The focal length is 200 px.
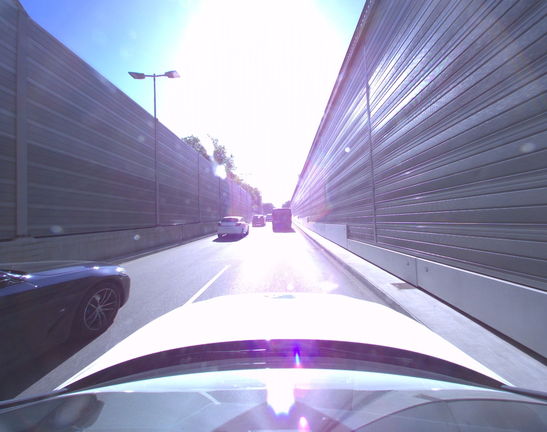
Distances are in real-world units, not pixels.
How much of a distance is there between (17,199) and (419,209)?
27.6 ft

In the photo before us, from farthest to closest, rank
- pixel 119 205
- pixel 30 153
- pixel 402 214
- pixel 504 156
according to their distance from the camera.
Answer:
pixel 119 205 > pixel 30 153 > pixel 402 214 > pixel 504 156

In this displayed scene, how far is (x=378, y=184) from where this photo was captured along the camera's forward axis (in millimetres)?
5090

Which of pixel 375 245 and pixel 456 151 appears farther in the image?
pixel 375 245

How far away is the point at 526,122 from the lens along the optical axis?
2.01 m

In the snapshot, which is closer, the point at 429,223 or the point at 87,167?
the point at 429,223

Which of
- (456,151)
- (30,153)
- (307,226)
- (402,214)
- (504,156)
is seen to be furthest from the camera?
(307,226)

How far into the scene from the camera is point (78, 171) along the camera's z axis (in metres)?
6.03

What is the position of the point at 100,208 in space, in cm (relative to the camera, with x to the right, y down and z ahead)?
(-577, -19, 667)

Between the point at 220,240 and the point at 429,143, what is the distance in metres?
11.0

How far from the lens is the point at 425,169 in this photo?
3.43 m

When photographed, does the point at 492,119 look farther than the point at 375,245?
No

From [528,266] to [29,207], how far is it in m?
8.76

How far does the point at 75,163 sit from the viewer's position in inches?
232

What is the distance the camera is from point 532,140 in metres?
1.95

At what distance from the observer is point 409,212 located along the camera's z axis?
12.8 feet

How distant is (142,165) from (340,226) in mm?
8822

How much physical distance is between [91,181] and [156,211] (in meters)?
3.40

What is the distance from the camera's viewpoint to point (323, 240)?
1031 cm

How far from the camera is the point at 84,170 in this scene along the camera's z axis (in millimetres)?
6162

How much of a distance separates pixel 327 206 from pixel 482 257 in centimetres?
864

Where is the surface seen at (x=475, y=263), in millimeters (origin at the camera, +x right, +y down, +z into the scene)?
(2522, 617, 2604)

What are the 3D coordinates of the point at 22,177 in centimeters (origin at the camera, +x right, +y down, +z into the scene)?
(-585, -85, 469)
